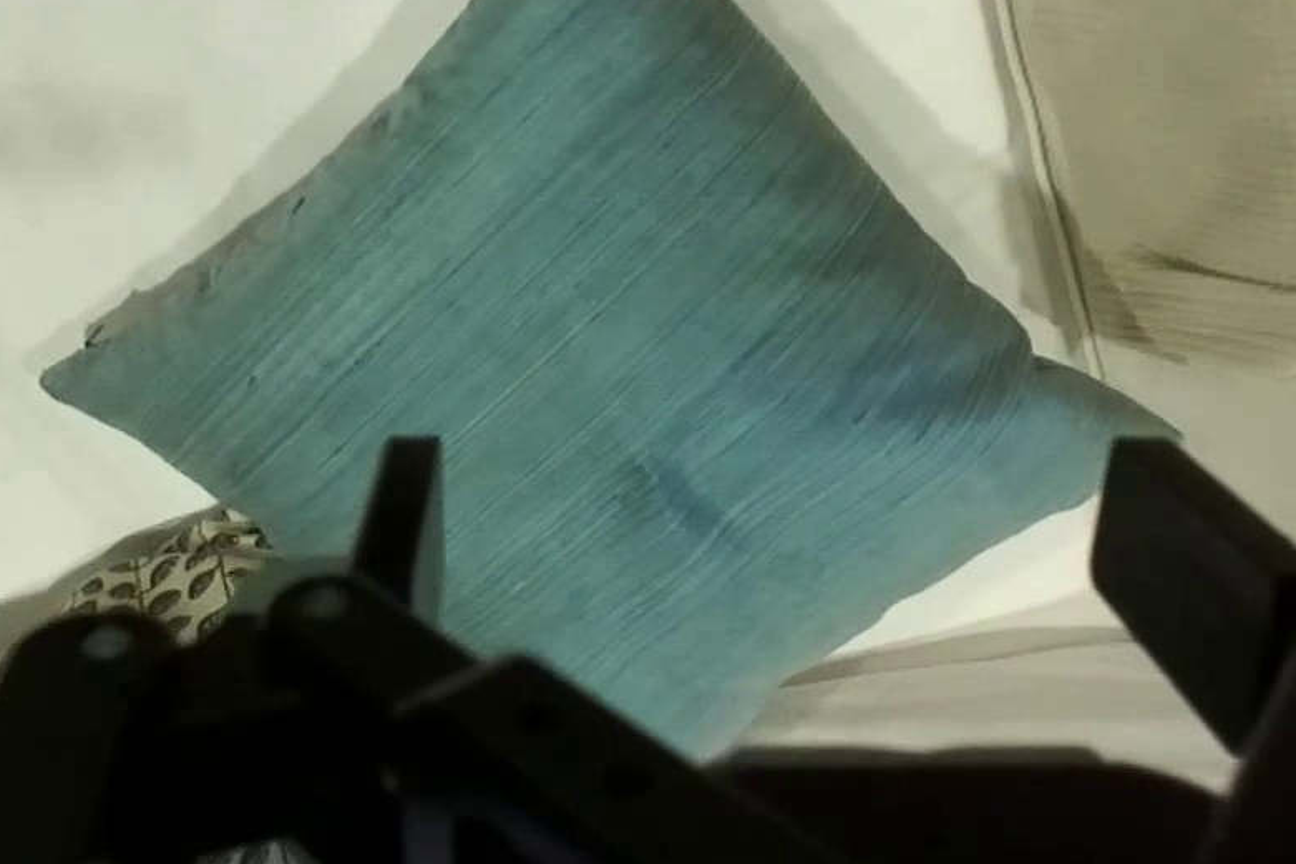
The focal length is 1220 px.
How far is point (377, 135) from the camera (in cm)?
51.4
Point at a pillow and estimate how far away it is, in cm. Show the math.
Location: (596, 274)
Endpoints: (370, 118), (875, 618)
Span in pixels = sqrt((875 - 370)**2 + (618 - 118)**2) = 711 px
Physical span ~ 31.0 cm
Distance from the camera = focal length * physical span / span in pixels = 1220 * 31.0 / 711 = 53.2 cm
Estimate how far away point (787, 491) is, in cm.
50.2
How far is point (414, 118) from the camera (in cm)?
49.8
